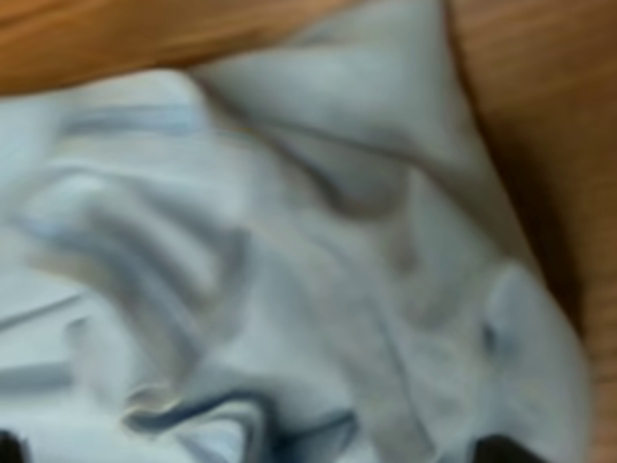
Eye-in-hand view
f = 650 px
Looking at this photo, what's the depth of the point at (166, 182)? 18.1 cm
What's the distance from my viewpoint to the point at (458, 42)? 17.2 cm
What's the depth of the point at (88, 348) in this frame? 22.0 cm
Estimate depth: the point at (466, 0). 16.7 cm
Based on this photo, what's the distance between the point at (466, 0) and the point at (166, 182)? 9.2 cm
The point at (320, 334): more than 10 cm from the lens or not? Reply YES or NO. YES
